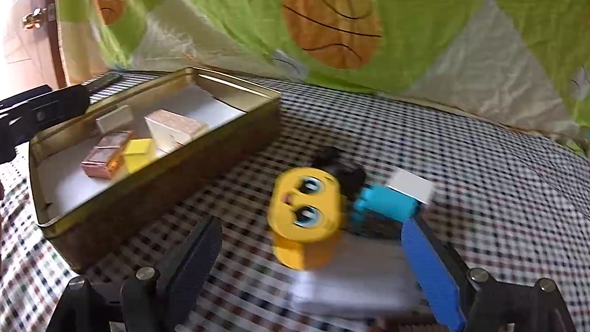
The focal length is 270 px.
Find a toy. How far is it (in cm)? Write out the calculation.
Location: (306, 206)
Edge pixels: (268, 210), (339, 226)
Size in pixels = sqrt((339 - 268)^2 + (226 - 210)^2) = 73 px
Physical size: about 4.2 cm
Distance = focal length * physical size / size in pixels = 270 * 4.2 / 73 = 15.5 cm
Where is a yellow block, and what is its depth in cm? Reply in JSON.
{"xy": [139, 151], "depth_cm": 21.8}
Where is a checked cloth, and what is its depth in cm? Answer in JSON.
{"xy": [526, 210], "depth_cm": 22.9}
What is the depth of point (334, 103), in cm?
40.8
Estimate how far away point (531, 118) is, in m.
0.36
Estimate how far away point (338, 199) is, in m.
0.16
